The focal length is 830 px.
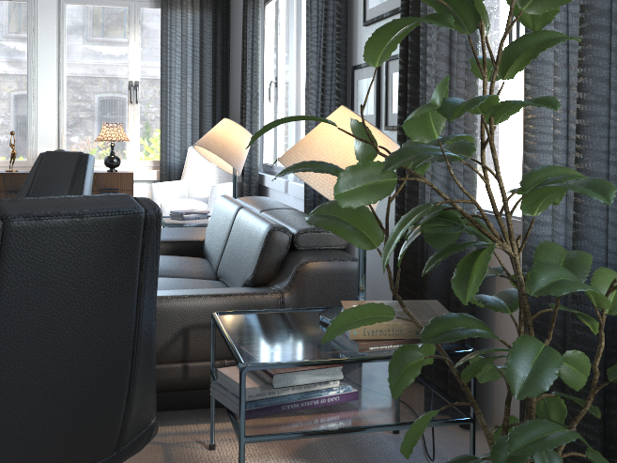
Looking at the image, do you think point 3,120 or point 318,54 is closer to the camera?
point 318,54

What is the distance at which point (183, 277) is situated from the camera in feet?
11.8

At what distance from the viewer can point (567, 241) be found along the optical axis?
2.06m

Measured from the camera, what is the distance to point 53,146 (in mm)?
7044

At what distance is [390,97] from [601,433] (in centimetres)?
199

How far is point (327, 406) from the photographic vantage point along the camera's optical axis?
2196mm

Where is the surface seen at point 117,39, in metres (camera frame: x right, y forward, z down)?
(-1.63, 7.07, -1.64)

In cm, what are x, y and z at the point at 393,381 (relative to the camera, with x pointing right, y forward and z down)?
(14, 140, 25)

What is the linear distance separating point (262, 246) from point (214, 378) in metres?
0.60

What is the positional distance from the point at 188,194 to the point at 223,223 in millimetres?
3385

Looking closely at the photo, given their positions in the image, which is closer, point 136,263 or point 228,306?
point 136,263

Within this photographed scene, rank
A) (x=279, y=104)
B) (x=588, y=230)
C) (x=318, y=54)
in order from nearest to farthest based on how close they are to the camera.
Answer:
1. (x=588, y=230)
2. (x=318, y=54)
3. (x=279, y=104)

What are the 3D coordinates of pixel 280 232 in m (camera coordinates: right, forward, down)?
(-0.10, 2.88, 0.00)

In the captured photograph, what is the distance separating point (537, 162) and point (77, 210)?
1203 mm

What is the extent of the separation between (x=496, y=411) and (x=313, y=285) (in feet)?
2.34

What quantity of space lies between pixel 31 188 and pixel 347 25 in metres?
2.14

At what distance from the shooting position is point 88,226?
157cm

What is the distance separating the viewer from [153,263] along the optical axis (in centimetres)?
171

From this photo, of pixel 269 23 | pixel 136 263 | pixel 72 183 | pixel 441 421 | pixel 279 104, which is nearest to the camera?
pixel 136 263

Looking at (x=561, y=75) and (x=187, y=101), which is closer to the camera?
(x=561, y=75)

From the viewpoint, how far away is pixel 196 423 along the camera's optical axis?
2.76 metres

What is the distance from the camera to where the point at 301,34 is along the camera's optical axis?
5503 millimetres

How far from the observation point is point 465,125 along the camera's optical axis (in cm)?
259
